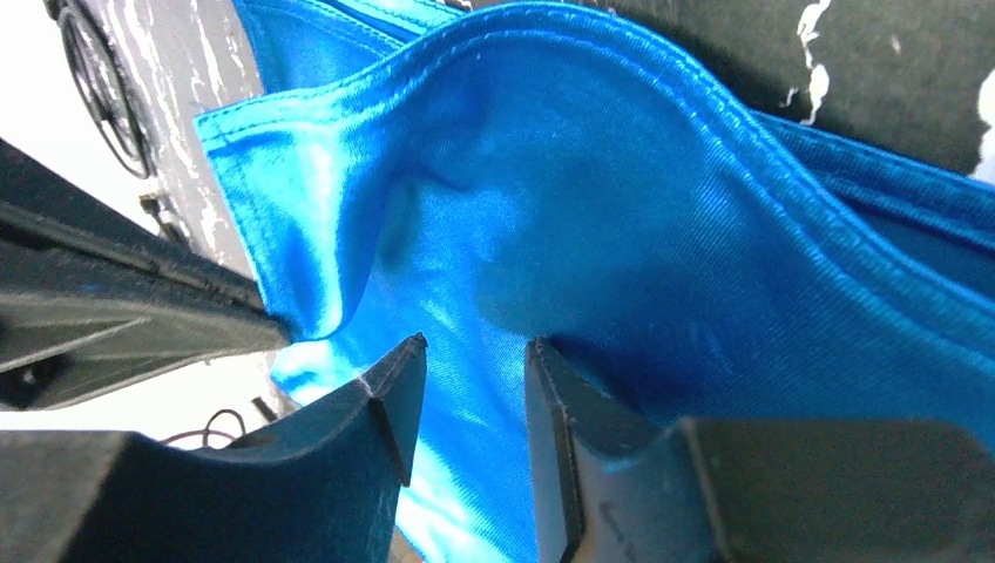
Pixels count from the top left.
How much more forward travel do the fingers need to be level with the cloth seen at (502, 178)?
0.018 meters along the approach axis.
